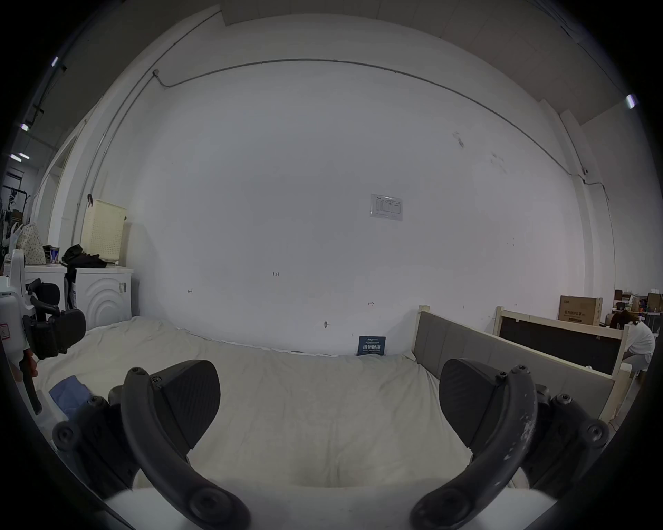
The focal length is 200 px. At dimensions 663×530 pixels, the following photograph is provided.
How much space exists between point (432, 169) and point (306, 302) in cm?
136.5

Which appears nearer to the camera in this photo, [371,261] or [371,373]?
[371,373]

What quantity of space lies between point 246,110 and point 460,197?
6.278 feet

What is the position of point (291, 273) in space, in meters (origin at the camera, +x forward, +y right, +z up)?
(1.200, -0.250, -0.047)

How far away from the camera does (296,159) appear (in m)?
1.22

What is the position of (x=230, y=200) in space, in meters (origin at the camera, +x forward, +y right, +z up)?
(1.191, -0.695, 0.445)

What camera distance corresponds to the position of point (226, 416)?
0.44m

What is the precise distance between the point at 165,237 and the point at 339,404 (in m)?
1.61

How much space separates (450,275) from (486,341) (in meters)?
0.80

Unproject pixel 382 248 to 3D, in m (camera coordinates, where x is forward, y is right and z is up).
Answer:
(1.238, 0.325, 0.109)

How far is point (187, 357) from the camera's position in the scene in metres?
0.72

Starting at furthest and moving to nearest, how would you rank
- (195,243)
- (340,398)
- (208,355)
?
(195,243) > (208,355) > (340,398)

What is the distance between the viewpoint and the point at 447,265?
1.26m

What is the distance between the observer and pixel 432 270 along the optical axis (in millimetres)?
1251

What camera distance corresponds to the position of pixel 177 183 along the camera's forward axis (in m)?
1.17

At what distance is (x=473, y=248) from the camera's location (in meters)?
1.27

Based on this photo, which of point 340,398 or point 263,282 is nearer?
point 340,398

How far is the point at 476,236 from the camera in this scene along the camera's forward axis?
1.28 m

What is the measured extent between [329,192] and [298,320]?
84.8 cm

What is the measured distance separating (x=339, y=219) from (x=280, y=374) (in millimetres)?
953

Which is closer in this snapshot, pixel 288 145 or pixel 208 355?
pixel 208 355

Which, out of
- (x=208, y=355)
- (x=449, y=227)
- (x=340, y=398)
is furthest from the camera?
(x=449, y=227)

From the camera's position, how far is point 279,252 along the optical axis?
1.20 meters
